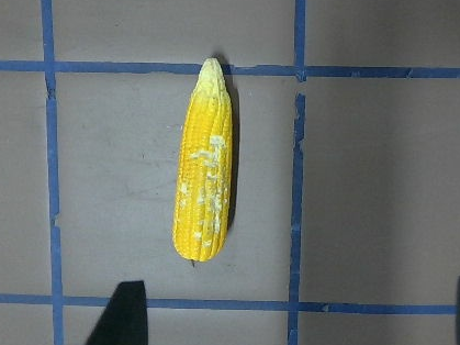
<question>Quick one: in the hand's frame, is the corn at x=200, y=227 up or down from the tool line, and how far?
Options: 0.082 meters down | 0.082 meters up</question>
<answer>0.082 meters down</answer>
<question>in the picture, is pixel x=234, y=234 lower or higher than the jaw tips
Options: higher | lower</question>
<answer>higher</answer>
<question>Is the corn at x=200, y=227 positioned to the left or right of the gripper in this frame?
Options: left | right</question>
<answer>left</answer>
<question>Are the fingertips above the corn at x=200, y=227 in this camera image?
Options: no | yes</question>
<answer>no</answer>
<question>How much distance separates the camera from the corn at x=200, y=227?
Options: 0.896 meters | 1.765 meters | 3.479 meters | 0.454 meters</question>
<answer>0.454 meters</answer>
